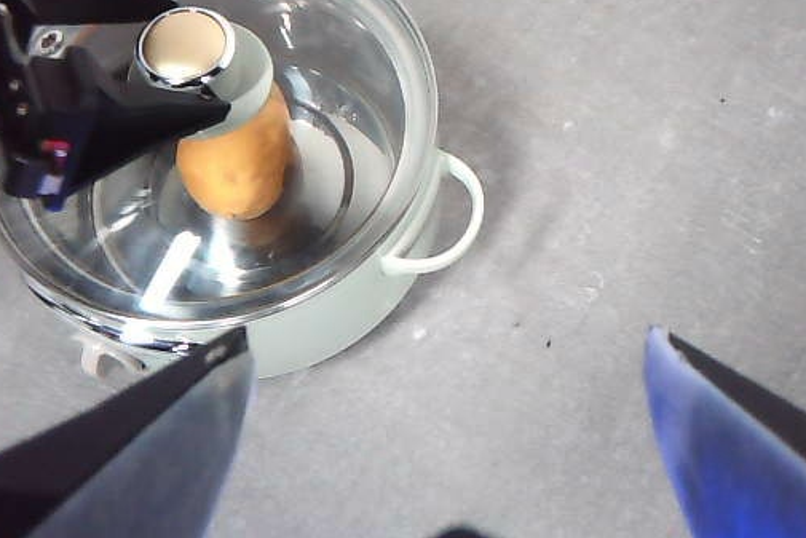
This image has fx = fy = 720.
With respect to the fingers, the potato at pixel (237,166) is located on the left.
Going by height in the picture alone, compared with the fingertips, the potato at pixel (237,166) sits higher.
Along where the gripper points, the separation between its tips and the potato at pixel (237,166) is 27.5 cm.
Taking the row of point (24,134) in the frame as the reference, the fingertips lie below it.
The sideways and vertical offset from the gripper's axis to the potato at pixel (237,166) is 12.0 cm left and 5.5 cm down.
